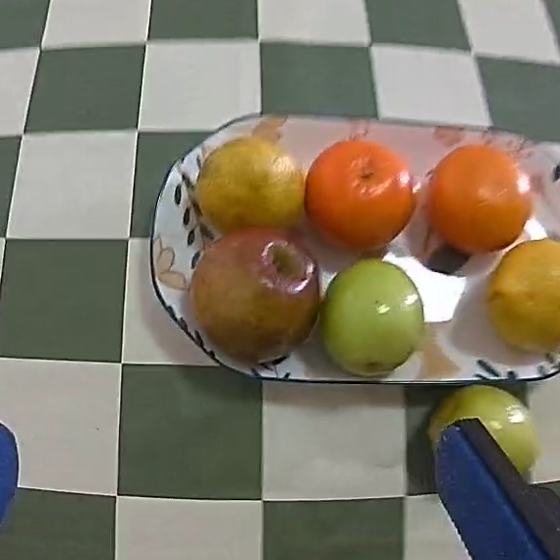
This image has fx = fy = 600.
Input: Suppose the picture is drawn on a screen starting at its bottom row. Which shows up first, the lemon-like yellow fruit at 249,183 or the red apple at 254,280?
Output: The red apple
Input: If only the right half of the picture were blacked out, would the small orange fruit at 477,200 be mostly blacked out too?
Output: Yes
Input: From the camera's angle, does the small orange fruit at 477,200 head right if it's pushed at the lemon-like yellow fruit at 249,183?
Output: No
